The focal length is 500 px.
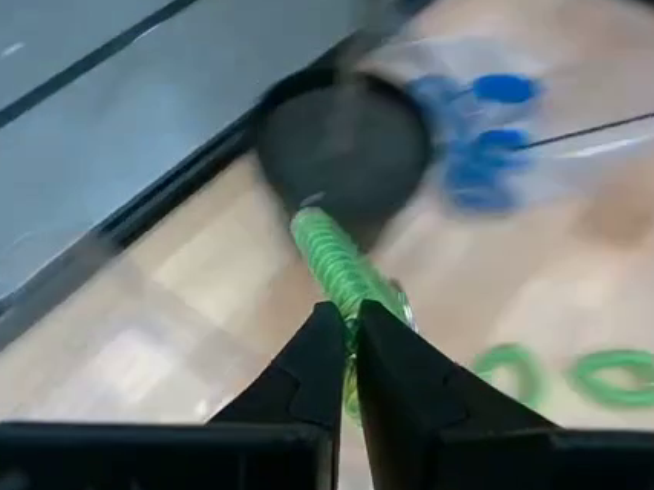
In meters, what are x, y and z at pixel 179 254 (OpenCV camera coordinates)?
(-0.115, 0.008, 0.379)

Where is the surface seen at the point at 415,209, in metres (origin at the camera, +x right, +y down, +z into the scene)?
(0.072, -0.030, 0.419)

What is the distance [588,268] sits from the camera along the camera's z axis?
399 mm

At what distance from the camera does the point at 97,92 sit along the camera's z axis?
1640mm

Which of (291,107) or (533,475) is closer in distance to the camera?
(533,475)

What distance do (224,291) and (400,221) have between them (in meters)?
0.153

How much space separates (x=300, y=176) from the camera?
0.316 meters

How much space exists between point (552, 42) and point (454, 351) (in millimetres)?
355

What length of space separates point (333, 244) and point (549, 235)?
0.334 metres

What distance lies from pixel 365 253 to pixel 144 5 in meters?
1.894

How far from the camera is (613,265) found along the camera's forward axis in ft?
1.317

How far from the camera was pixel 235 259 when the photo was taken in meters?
0.380

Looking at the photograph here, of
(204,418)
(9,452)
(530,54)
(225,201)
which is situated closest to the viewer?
(9,452)

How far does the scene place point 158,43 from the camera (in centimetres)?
177.8

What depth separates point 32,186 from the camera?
1434mm

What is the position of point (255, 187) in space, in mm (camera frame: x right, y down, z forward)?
(-61, -48, 412)

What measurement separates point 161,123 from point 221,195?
51.78 inches

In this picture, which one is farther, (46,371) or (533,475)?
(46,371)

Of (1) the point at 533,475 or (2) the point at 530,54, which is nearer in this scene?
(1) the point at 533,475

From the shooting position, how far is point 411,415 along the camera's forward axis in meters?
0.062

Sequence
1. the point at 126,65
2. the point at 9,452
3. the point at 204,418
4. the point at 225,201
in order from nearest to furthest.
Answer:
the point at 9,452
the point at 204,418
the point at 225,201
the point at 126,65

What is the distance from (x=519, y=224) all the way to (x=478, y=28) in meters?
0.238

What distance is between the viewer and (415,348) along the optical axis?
8.0 centimetres
